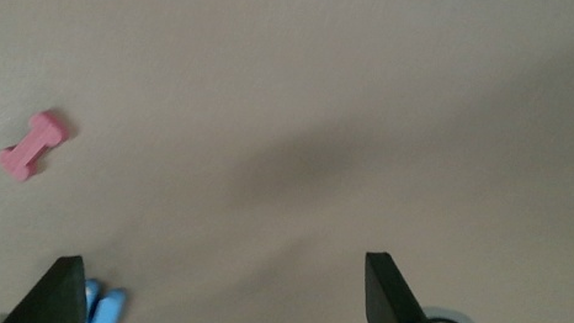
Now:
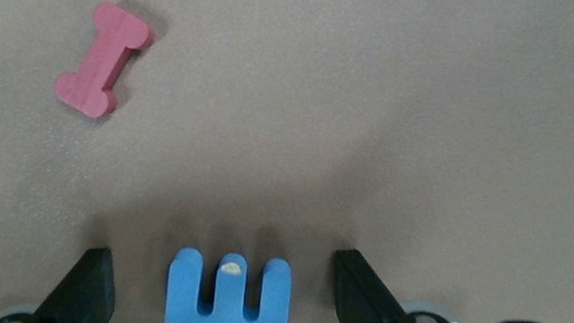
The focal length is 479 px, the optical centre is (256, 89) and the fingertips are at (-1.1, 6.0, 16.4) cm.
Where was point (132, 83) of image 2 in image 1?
[49, 160]
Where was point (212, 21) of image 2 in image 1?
[110, 133]
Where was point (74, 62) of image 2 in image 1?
[14, 139]
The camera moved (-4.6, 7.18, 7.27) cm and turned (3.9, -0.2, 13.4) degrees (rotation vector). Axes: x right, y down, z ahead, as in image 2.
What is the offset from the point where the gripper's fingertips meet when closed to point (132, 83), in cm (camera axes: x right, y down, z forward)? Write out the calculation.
In image 1: (49, 160)
Lens distortion: small
Without the rotation = (49, 160) rotated by (-3.9, 0.2, -13.4) degrees = (74, 240)
Parallax in y = 240 - 83 = 157 px
Pixels from centre = 240 - 89 = 151 px
Depth = (focal length × move down - pixels from centre × move ahead) / parallax = (479 × 7.18 - 151 × 7.27) / 157 = (3439.22 - 1097.77) / 157 = 2341.45 / 157 = 14.9 cm
Right of the camera = (x - centre x) × depth / focal length = (132 - 256) × 14.9 / 479 = -3.9 cm
Down from the camera = (y - centre y) × depth / focal length = (83 - 89) × 14.9 / 479 = -0.2 cm
From the fingertips = (right, down, depth) - fingertips = (-3.9, -0.2, 14.9) - (-1.1, 6.0, 16.4) = (-2.8, -6.2, -1.5) cm
Between the fingers? no
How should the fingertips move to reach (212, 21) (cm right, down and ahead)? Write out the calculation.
In image 1: (110, 133)
Lens distortion: small
Without the rotation = (110, 133) rotated by (-3.9, 0.2, -13.4) degrees = (128, 199)
Parallax in y = 199 - 21 = 178 px
Pixels from centre = 199 - 89 = 110 px
Depth = (focal length × move down - pixels from centre × move ahead) / parallax = (479 × 7.18 - 110 × 7.27) / 178 = (3439.22 - 799.7) / 178 = 2639.52 / 178 = 14.8 cm
Right of the camera = (x - centre x) × depth / focal length = (212 - 256) × 14.8 / 479 = -1.4 cm
Down from the camera = (y - centre y) × depth / focal length = (21 - 89) × 14.8 / 479 = -2.1 cm
From the fingertips = (right, down, depth) - fingertips = (-1.4, -2.1, 14.8) - (-1.1, 6.0, 16.4) = (-0.3, -8.1, -1.6) cm
Between the fingers? no
